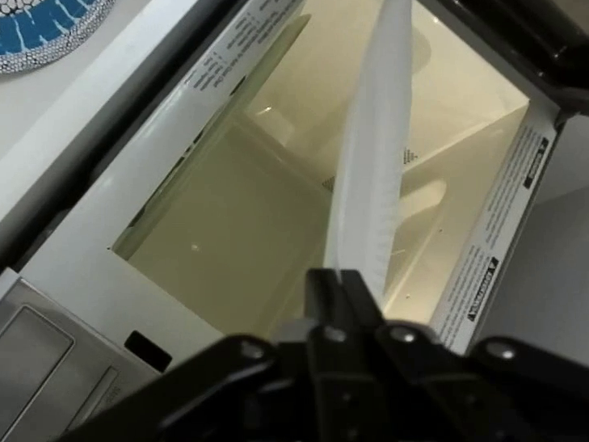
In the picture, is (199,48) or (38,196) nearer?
(38,196)

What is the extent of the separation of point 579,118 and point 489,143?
4.34 inches

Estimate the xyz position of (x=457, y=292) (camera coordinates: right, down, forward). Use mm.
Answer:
(111, 50, 424)

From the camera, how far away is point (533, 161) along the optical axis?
47.6 cm

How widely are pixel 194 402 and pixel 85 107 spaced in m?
0.225

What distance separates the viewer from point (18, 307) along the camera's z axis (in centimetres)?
25.5

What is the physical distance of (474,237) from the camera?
44.1 cm

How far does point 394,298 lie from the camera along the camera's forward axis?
46.9 centimetres

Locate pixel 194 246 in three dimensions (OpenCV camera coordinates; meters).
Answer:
(-0.114, 0.030, 0.665)

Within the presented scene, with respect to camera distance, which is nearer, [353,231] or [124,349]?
[353,231]

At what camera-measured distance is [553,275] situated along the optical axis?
1.891ft

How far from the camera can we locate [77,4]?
2.290 feet

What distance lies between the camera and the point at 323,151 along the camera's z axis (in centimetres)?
69.5

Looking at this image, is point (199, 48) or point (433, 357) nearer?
point (433, 357)

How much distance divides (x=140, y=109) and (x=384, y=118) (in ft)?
0.732

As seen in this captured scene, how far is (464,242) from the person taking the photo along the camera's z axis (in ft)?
1.448

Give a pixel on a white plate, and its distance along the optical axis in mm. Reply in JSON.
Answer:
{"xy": [372, 131], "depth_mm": 180}

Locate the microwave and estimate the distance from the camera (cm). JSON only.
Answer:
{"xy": [80, 258], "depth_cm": 30.8}

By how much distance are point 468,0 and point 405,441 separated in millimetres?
426
